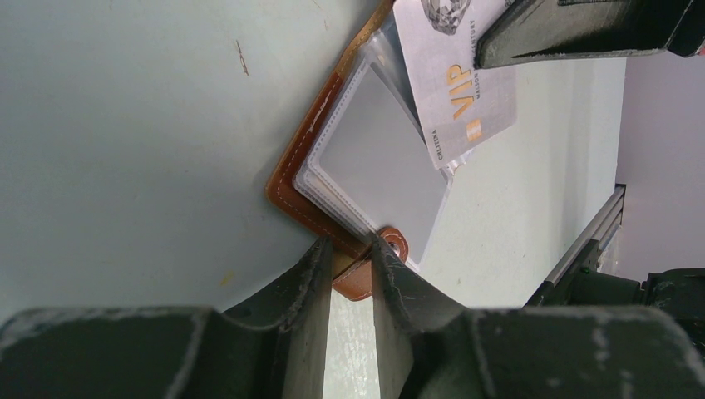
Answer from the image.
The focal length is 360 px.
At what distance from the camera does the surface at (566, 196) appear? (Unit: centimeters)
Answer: 39.9 cm
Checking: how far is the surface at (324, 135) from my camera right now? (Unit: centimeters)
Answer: 13.0 cm
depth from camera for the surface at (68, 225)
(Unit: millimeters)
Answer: 91 mm
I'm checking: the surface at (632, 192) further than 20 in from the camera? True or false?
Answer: true
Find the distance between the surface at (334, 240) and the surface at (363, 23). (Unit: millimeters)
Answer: 94 mm
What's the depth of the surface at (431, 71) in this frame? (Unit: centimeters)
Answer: 15.6 cm
